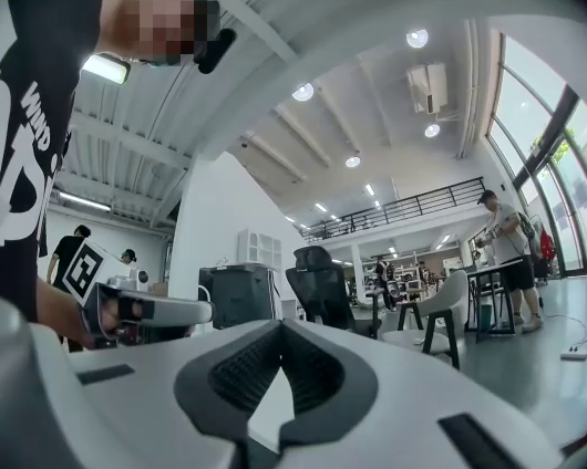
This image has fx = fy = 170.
The spot at pixel (x=280, y=173): more than 300 cm from the lens or not? Yes or no?

Yes

The spot at pixel (x=268, y=177): more than 420 cm from the lens or not? Yes or no?

Yes

The spot at pixel (x=250, y=246): more than 100 cm from the lens or not? Yes or no?

Yes

The spot at pixel (x=290, y=102): more than 200 cm from the lens or not? Yes or no?

Yes

The spot at pixel (x=340, y=190): more than 280 cm from the lens or not? Yes or no?

Yes

The spot at pixel (x=277, y=262): more than 490 cm from the lens or not? Yes or no?

No

What's the camera depth reading for the spot at pixel (x=188, y=240)?

148 cm

